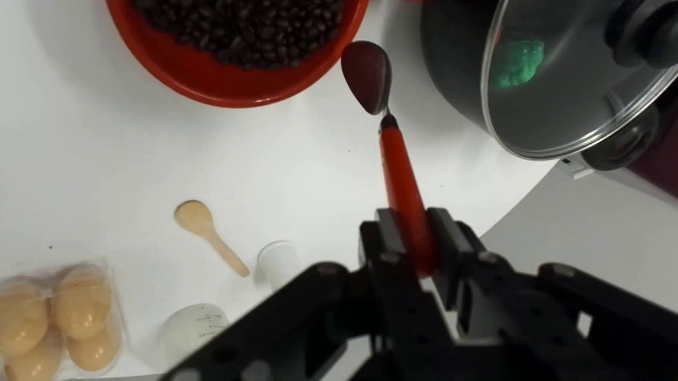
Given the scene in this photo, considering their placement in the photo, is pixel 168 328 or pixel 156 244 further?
pixel 168 328

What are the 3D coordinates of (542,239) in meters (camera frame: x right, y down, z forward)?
(0.466, 0.112, 1.016)

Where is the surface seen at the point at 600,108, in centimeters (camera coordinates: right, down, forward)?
(24.6, -7.7, 42.0)

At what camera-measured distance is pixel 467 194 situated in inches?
22.36

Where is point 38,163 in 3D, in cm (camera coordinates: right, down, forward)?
(-22.2, -2.0, 31.9)

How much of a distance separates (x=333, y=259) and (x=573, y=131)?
0.955 ft

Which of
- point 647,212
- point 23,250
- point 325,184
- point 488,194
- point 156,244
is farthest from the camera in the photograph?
point 647,212

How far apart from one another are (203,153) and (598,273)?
90.5cm

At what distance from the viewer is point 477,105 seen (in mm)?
334

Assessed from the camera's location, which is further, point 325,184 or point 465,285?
point 325,184

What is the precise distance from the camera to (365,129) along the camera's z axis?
43.1cm

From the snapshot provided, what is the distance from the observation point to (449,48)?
1.102ft

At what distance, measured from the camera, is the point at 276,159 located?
1.335 feet

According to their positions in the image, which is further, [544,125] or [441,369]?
[544,125]

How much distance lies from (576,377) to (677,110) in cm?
121.5

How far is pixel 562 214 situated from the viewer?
1.047 m

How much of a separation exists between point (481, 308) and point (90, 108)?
1.012ft

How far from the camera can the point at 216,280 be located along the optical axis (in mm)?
470

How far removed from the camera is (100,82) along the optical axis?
12.00 inches

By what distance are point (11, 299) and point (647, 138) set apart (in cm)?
60.0

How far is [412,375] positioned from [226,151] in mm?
329

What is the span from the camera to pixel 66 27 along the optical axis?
10.91 inches

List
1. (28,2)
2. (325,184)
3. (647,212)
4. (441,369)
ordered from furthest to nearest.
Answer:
(647,212) → (325,184) → (28,2) → (441,369)
